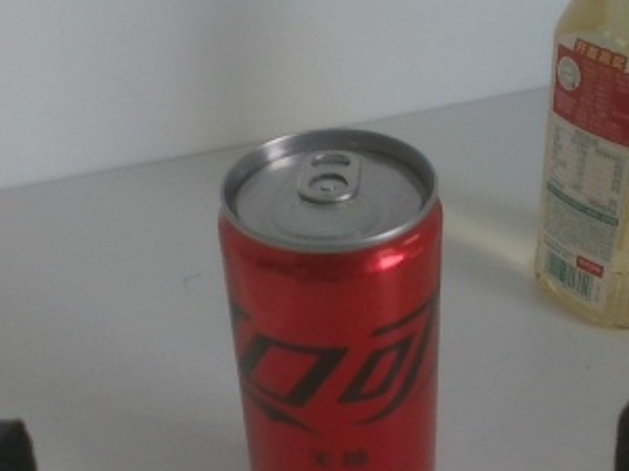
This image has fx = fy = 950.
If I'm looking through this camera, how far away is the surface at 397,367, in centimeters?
23.9 centimeters
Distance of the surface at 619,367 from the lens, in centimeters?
40.2 centimeters
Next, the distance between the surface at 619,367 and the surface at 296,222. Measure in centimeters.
23.4 centimeters
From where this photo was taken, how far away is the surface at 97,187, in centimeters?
52.4 centimeters
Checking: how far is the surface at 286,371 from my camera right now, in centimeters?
23.6 centimeters
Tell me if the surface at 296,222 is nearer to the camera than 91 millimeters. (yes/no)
no
